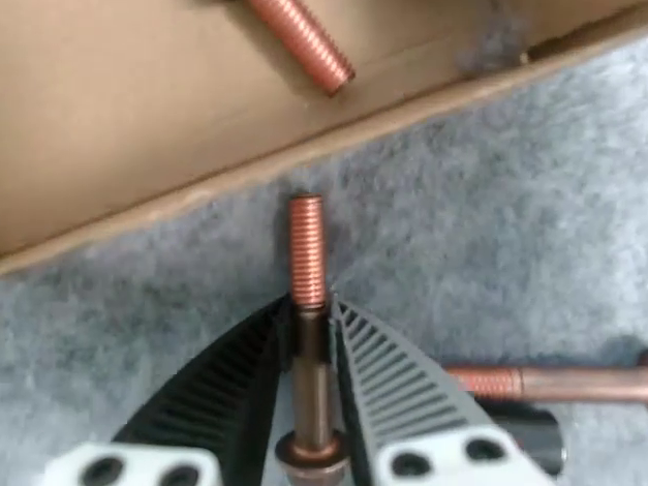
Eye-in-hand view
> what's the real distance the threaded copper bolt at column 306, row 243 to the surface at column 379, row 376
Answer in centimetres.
3.6
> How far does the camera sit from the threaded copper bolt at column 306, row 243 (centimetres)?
11.4
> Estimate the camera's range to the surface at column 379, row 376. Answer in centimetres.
9.6
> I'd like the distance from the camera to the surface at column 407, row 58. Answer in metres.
0.109
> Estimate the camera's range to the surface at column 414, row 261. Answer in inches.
4.8
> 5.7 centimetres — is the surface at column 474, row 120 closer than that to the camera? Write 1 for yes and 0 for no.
0
